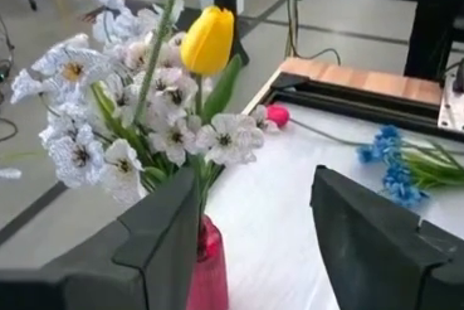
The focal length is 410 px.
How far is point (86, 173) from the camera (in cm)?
23.3
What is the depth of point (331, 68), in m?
0.859
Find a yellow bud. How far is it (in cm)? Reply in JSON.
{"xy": [206, 42], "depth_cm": 26.4}
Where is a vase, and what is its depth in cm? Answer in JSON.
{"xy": [206, 280], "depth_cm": 40.4}
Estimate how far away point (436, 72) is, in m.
0.986
